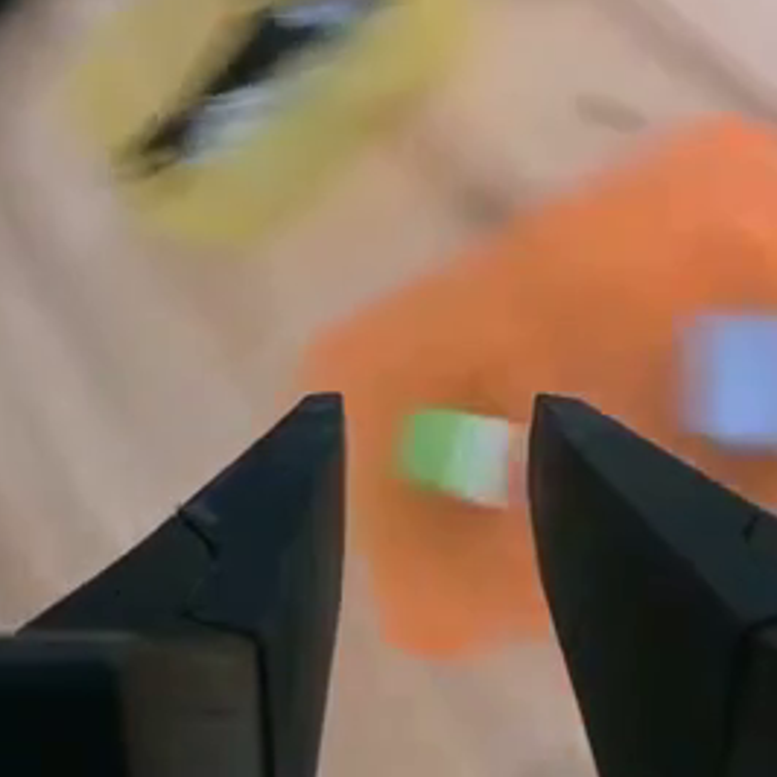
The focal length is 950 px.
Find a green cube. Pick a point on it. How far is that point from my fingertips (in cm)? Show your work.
Where the fingertips would meet: at (458, 448), depth ≈ 10.9 cm
Green cube: at (454, 454), depth ≈ 35.9 cm
Ahead = object depth − fingertip depth = 35.9 − 10.9 = 25.0 cm
Right of the fingertips ≈ 2.3 cm
Down from the fingertips ≈ 4.5 cm
Total distance = √(ahead² + right² + down²) = √(25.0² + 2.3² + 4.5²) = 25.5 cm
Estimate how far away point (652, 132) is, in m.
0.397
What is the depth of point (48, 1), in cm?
60.8
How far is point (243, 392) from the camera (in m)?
0.443
